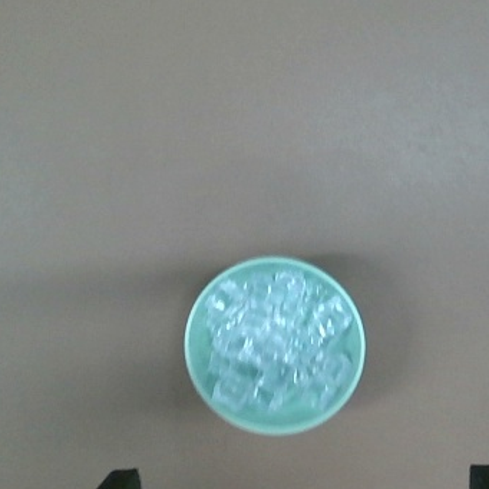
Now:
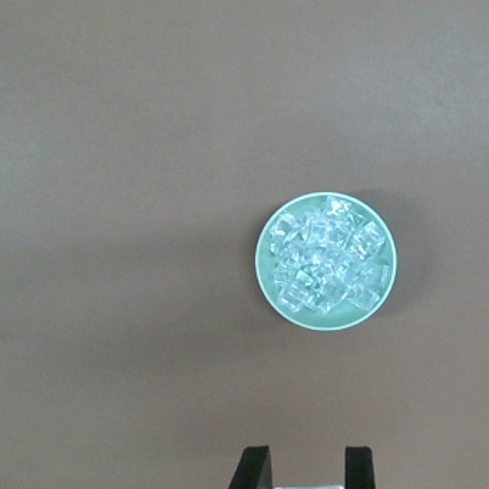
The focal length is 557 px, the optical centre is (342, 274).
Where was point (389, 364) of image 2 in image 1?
[355, 472]
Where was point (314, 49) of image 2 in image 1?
[269, 79]
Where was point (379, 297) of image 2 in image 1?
[339, 395]
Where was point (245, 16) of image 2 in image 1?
[184, 36]
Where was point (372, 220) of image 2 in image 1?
[335, 294]
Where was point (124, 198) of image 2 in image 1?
[24, 255]
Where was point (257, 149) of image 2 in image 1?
[194, 200]
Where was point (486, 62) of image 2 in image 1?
[482, 101]
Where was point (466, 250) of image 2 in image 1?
[454, 331]
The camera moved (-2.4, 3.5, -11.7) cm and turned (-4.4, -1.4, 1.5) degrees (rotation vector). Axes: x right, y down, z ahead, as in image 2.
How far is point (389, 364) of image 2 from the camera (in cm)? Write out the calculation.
Same point in image 1: (355, 472)
Lens distortion: small
Without the rotation = (355, 472) rotated by (4.4, 1.4, -1.5) degrees = (373, 425)
Disparity in y = 425 − 364 = 61 px
Pixels from centre = 425 − 274 = 151 px
Depth = (focal length × move down − pixels from centre × move ahead) ÷ disparity = (557 × 3.5 − 151 × (-11.7)) ÷ 61 = (1949.5 − (-1766.7)) ÷ 61 = 3716.2 ÷ 61 = 60.9 cm
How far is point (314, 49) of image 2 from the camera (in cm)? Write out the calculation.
Same point in image 1: (269, 79)
Lens distortion: small
Without the rotation = (269, 79) rotated by (4.4, 1.4, -1.5) degrees = (275, 32)
Disparity in x = 275 − 314 = -39 px
Pixels from centre = 275 − 342 = -67 px
Depth = (focal length × move right − pixels from centre × move ahead) ÷ disparity = (557 × (-2.4) − (-67) × (-11.7)) ÷ (-39) = (-1336.8 − 783.9) ÷ (-39) = -2120.7 ÷ (-39) = 54.4 cm
